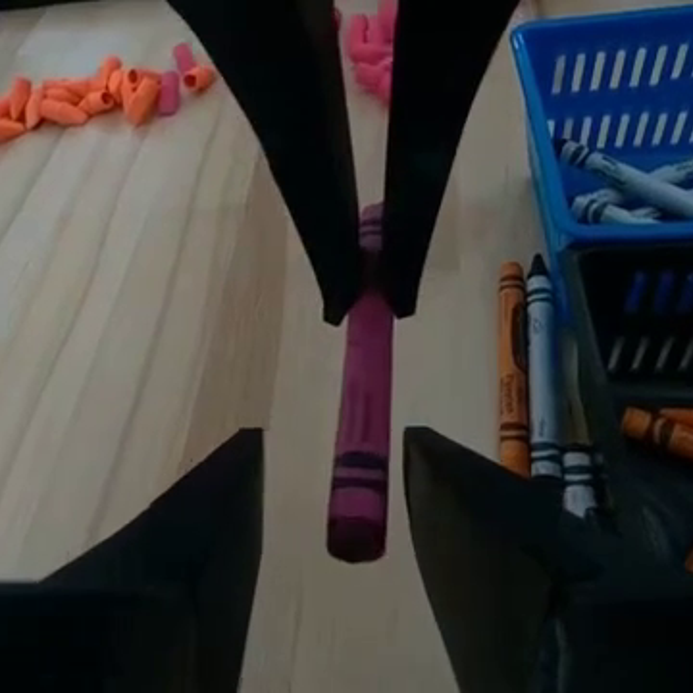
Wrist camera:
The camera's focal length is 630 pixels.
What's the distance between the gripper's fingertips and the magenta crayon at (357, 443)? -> I estimate 2.0 cm.
